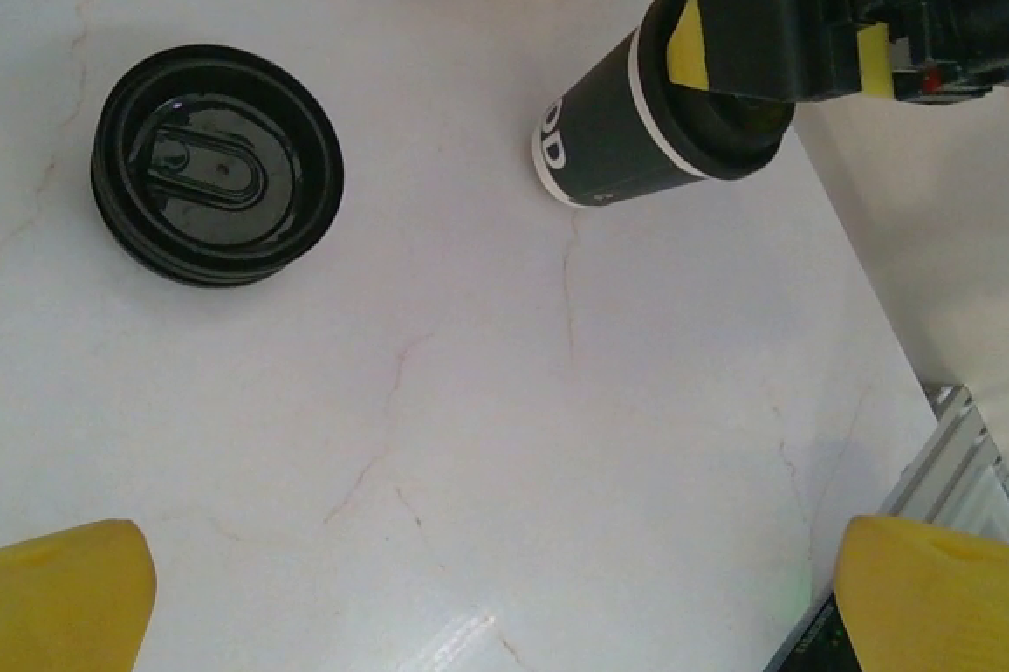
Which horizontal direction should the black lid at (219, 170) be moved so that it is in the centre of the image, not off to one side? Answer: right
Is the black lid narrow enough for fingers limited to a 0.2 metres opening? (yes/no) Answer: yes
